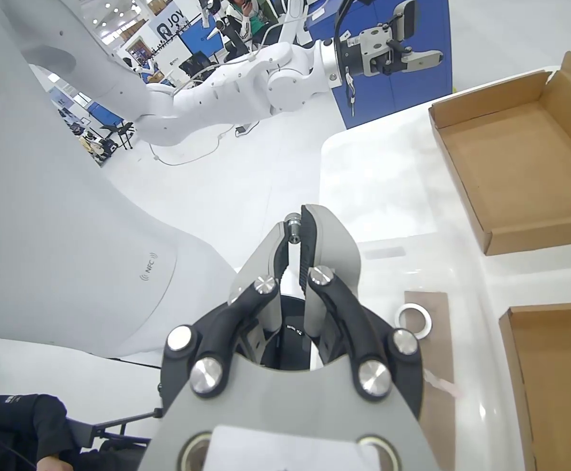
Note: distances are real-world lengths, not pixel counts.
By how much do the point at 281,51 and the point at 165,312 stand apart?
1.468 ft

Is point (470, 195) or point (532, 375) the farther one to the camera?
point (470, 195)

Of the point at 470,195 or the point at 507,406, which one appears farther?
the point at 470,195

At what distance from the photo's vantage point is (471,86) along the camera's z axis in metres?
1.35

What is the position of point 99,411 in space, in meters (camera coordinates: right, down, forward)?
(-1.205, 1.146, 1.440)

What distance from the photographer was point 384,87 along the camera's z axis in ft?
4.11

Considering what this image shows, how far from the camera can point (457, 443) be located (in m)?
0.26

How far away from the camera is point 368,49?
323 millimetres

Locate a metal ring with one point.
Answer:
(413, 319)

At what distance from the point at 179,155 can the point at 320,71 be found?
10.391ft

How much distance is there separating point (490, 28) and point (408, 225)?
240.1 cm

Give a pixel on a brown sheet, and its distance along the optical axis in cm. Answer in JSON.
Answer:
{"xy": [435, 361], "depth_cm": 31.3}

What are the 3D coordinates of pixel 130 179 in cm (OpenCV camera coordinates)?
(-236.8, -88.7, 341.9)

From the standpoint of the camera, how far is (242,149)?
7.653 feet

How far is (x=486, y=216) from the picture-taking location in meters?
0.36

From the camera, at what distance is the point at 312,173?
1.72 meters

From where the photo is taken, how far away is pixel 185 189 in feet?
8.10

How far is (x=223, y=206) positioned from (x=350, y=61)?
1771 millimetres

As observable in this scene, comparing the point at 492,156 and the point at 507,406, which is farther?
the point at 492,156
